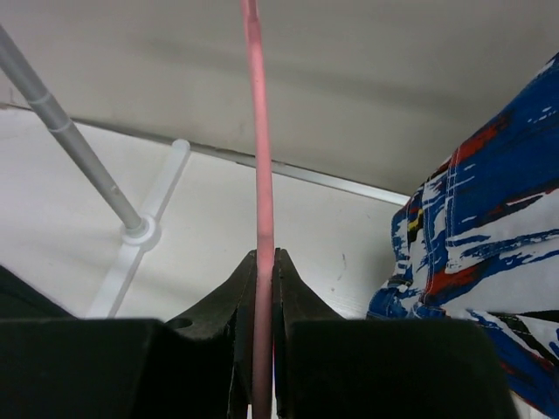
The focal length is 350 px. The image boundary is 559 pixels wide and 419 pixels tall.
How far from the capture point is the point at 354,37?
402mm

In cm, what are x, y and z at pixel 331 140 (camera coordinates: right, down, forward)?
(8.0, -11.3, 54.7)

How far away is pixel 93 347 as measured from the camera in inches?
1.30

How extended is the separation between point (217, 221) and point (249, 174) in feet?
0.35

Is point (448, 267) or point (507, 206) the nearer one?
point (507, 206)

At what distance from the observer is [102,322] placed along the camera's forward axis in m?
0.04

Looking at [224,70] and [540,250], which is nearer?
[540,250]

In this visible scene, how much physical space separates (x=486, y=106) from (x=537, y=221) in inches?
9.89

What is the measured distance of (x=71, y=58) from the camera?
0.58 meters

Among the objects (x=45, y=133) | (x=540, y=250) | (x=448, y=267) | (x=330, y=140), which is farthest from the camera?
(x=45, y=133)

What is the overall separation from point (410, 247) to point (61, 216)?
1.843 ft

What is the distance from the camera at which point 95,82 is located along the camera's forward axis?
0.61m

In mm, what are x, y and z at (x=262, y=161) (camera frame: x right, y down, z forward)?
(-8, -22, 147)

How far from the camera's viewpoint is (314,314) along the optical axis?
0.264ft

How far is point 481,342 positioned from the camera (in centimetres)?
3.4

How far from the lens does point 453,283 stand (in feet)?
0.92

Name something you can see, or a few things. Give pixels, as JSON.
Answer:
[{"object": "hanger", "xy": [264, 183]}]

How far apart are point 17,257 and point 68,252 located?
3.34 inches
